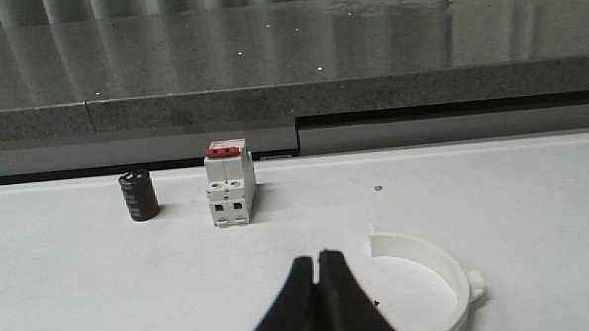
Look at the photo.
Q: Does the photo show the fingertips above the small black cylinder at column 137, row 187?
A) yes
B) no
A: B
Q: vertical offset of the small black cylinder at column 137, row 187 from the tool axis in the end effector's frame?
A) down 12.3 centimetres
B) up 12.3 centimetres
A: A
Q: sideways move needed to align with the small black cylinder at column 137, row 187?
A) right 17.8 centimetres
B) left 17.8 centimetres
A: B
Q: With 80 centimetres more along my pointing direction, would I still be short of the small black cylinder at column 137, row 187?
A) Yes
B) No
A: B
